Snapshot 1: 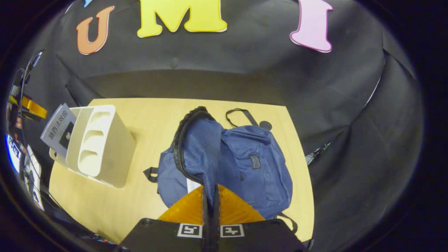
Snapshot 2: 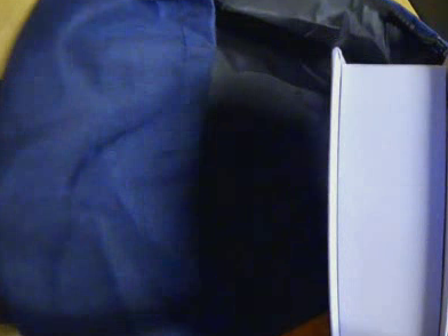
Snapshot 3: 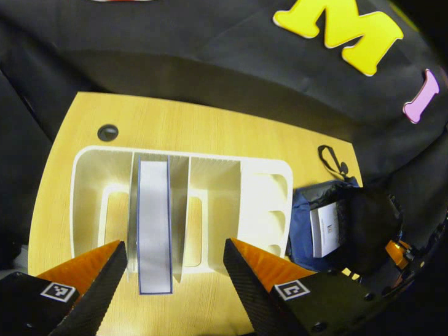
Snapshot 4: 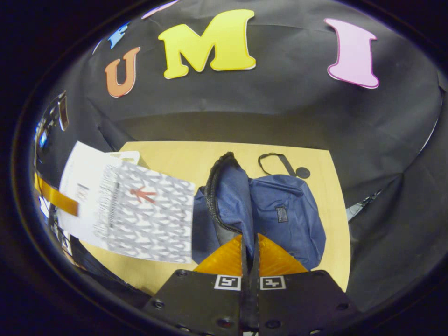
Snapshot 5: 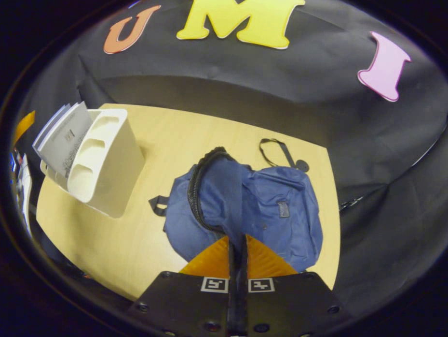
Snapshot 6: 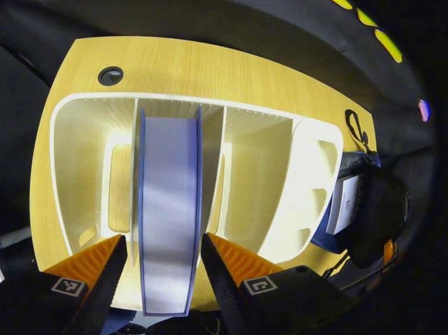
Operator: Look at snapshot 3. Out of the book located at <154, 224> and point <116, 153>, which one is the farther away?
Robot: point <116, 153>
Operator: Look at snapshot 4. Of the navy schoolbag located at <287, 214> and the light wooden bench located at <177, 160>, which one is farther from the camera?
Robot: light wooden bench
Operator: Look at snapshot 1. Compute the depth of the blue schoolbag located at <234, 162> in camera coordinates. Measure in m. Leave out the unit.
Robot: 0.393
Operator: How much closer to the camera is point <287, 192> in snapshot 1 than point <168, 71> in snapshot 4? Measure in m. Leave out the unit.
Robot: 0.095
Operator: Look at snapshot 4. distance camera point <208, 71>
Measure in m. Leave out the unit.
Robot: 0.401
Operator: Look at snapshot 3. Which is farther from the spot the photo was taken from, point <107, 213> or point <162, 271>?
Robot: point <107, 213>
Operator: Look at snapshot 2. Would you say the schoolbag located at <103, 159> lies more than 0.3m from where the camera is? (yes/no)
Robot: no
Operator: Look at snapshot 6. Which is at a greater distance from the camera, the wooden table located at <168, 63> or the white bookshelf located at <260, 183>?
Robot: wooden table
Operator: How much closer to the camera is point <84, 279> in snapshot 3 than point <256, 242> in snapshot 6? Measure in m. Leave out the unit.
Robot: 0.155
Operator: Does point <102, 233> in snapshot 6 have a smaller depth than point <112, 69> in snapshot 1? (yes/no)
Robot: yes
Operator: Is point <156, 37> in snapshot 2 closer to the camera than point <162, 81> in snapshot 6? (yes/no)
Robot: yes
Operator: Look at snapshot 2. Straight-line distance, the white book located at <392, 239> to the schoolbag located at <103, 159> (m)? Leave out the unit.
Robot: 0.113
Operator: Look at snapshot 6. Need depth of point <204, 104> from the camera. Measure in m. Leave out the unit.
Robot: 0.154
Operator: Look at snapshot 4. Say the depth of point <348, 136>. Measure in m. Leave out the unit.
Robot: 0.389
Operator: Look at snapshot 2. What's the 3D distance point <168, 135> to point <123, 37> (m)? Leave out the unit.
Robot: 0.053
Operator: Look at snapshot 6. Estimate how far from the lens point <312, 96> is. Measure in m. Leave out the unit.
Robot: 0.452
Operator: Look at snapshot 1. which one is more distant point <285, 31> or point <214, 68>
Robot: point <214, 68>
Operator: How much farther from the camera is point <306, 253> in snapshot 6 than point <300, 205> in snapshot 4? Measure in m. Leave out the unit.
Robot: 0.103
